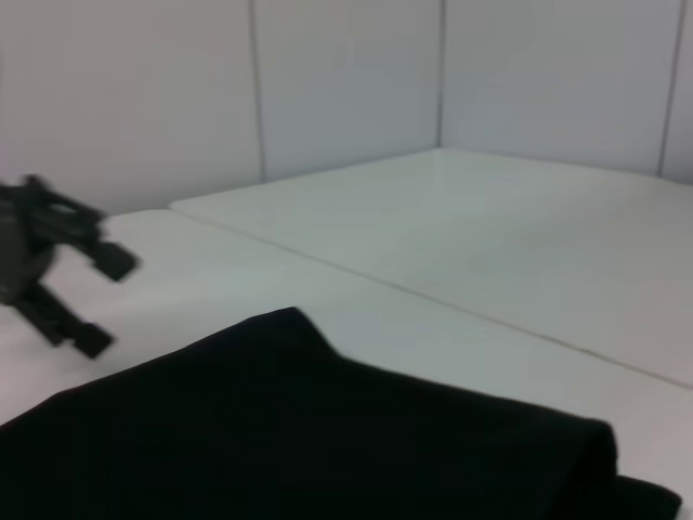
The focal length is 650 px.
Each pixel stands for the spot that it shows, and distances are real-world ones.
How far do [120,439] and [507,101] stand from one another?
91.5cm

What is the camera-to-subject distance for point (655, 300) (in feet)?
1.776

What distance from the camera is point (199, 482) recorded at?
31.8 cm

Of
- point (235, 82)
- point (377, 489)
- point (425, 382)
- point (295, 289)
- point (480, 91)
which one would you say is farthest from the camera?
point (480, 91)

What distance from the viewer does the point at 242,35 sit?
2.983 ft

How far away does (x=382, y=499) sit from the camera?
30.3 cm

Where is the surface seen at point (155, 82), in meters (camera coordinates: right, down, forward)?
(-0.255, -0.230, 0.852)

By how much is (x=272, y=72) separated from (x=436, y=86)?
0.348 m

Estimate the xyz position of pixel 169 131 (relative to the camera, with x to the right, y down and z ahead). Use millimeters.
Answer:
(-245, -173, 880)

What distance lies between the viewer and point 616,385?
1.355 ft

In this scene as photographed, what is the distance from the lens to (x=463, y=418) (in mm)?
356

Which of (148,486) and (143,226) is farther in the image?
(143,226)

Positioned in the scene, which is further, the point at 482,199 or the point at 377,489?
the point at 482,199

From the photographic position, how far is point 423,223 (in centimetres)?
76.1

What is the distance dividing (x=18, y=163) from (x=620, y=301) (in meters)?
0.672

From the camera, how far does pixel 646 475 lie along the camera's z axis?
0.329 meters

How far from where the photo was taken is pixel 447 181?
977mm

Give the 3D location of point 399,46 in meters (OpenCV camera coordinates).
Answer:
(0.076, -0.357, 1.094)

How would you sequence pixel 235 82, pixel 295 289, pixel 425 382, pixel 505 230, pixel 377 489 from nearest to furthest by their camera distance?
pixel 377 489, pixel 425 382, pixel 295 289, pixel 505 230, pixel 235 82

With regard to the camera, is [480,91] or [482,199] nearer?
[482,199]

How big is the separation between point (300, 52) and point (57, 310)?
64.0 cm

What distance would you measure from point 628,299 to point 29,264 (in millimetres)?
448

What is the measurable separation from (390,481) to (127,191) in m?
0.664
